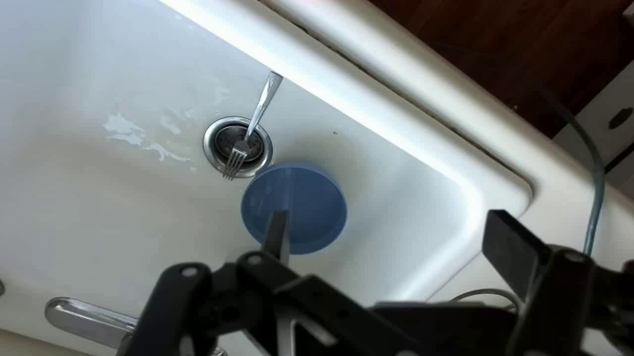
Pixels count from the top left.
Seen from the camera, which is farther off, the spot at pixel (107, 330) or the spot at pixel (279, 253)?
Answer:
The spot at pixel (107, 330)
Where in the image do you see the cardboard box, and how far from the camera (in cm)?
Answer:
There isn't a cardboard box in this view.
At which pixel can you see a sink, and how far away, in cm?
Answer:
(134, 223), 66 centimetres
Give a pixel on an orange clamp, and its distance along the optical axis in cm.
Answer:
I can't tell, because I don't see any orange clamp.
